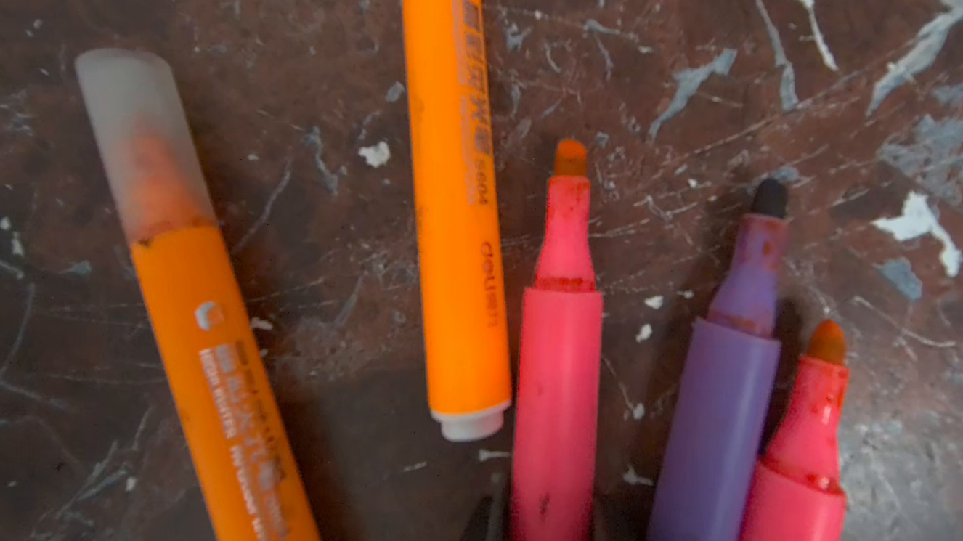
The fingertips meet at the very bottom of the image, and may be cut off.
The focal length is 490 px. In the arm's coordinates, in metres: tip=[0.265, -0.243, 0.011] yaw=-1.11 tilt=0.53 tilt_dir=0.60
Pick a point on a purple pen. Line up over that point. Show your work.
Purple pen: pixel (732, 359)
Spot straight below the gripper: (544, 529)
Offset right in the image ~ 0.033 m
Offset up in the image ~ 0.032 m
Image right, in the arm's axes = (cos(yaw), sin(yaw)) = (cos(-1.11), sin(-1.11)) = (0.445, -0.896)
Image up, in the arm's axes = (-sin(yaw), cos(yaw)) = (0.896, 0.445)
Move = offset right * image right + offset up * image up = 0.033 * (0.445, -0.896) + 0.032 * (0.896, 0.445) = (0.043, -0.015) m
New position = tip + move = (0.265, -0.243) + (0.043, -0.015) = (0.308, -0.258) m
Length of the move = sqrt(0.043**2 + (-0.015)**2) = 0.046 m
Lined up before moving (within 0.02 m)? 0.046 >= 0.02, so no
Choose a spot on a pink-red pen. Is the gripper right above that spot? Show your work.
Pink-red pen: pixel (562, 305)
Spot straight below the gripper: (544, 529)
Offset right in the image ~ 0.004 m
Offset up in the image ~ 0.042 m
Image right, in the arm's axes = (cos(yaw), sin(yaw)) = (cos(-1.11), sin(-1.11)) = (0.445, -0.896)
Image up, in the arm's axes = (-sin(yaw), cos(yaw)) = (0.896, 0.445)
Move = offset right * image right + offset up * image up = 0.004 * (0.445, -0.896) + 0.042 * (0.896, 0.445) = (0.039, 0.015) m
New position = tip + move = (0.265, -0.243) + (0.039, 0.015) = (0.304, -0.228) m
Length of the move = sqrt(0.039**2 + 0.015**2) = 0.042 m
Lined up (within 0.02 m)? 0.042 >= 0.02, so no
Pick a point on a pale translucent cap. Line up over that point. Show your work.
Pale translucent cap: pixel (126, 80)
Spot straight below the gripper: (544, 529)
Offset right in the image ~ -0.080 m
Offset up in the image ~ 0.081 m
Image right, in the arm's axes = (cos(yaw), sin(yaw)) = (cos(-1.11), sin(-1.11)) = (0.445, -0.896)
Image up, in the arm's axes = (-sin(yaw), cos(yaw)) = (0.896, 0.445)
Move = offset right * image right + offset up * image up = -0.080 * (0.445, -0.896) + 0.081 * (0.896, 0.445) = (0.037, 0.108) m
New position = tip + move = (0.265, -0.243) + (0.037, 0.108) = (0.302, -0.135) m
Length of the move = sqrt(0.037**2 + 0.108**2) = 0.114 m
Lined up before moving (within 0.02 m)? 0.114 >= 0.02, so no
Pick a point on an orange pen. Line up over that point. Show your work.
Orange pen: pixel (238, 444)
Spot straight below the gripper: (544, 529)
Offset right in the image ~ -0.056 m
Offset up in the image ~ 0.017 m
Image right, in the arm's axes = (cos(yaw), sin(yaw)) = (cos(-1.11), sin(-1.11)) = (0.445, -0.896)
Image up, in the arm's axes = (-sin(yaw), cos(yaw)) = (0.896, 0.445)
Move = offset right * image right + offset up * image up = -0.056 * (0.445, -0.896) + 0.017 * (0.896, 0.445) = (-0.010, 0.058) m
New position = tip + move = (0.265, -0.243) + (-0.010, 0.058) = (0.255, -0.185) m
Length of the move = sqrt((-0.010)**2 + 0.058**2) = 0.059 m
Lined up before moving (within 0.02 m)? 0.059 >= 0.02, so no
